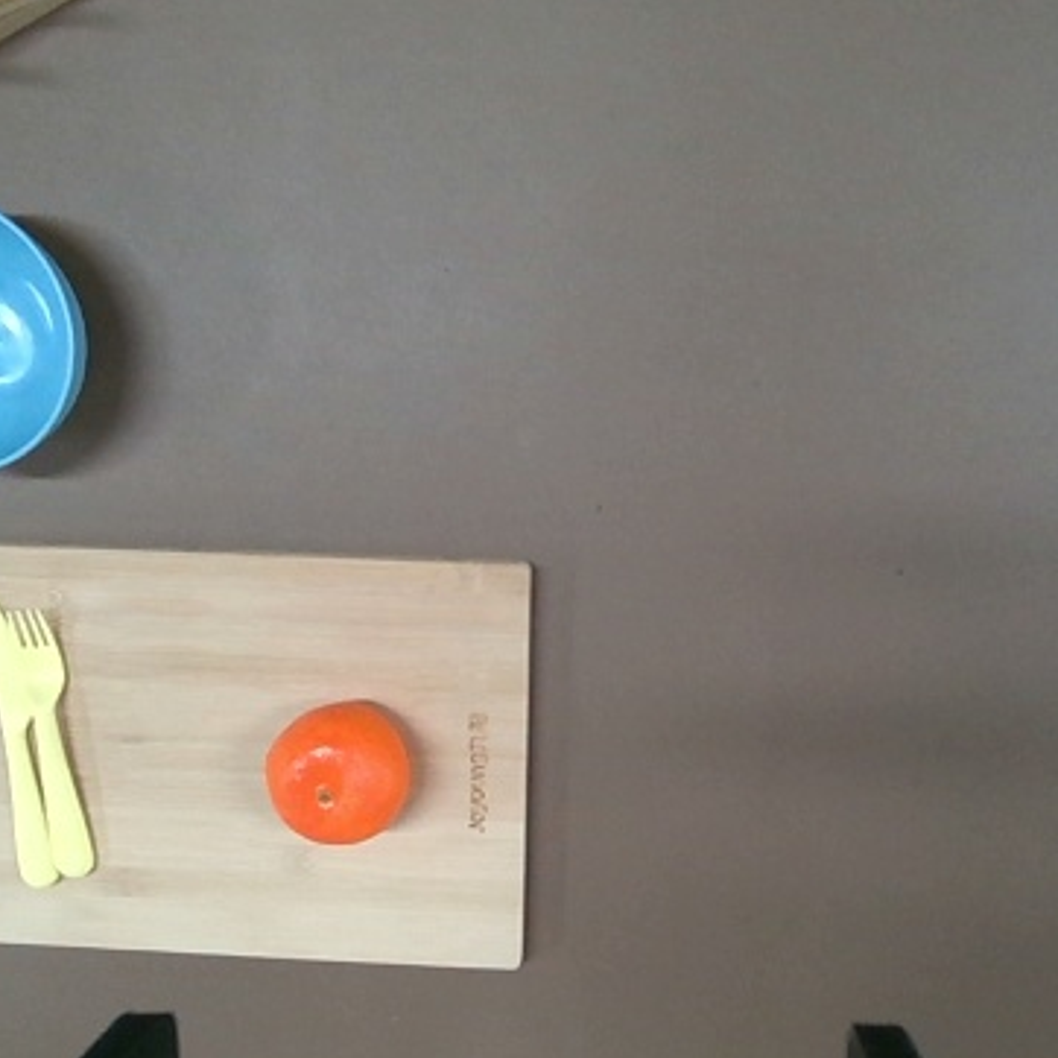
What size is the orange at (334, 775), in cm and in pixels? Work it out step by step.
Real size: about 7.3 cm
Endpoints: (270, 797), (406, 752)
Apparent size = sqrt((406 - 270)^2 + (797 - 752)^2) = 143 px
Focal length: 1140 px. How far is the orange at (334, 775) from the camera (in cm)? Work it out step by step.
Depth = focal length * real size / apparent size = 1140 * 7.3 / 143 = 58.2 cm
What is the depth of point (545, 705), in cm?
63.8
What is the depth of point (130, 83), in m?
0.57
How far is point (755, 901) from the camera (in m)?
0.66
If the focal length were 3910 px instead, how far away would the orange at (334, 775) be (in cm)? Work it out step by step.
Depth = focal length * real size / apparent size = 3910 * 7.3 / 143 = 199.6 cm
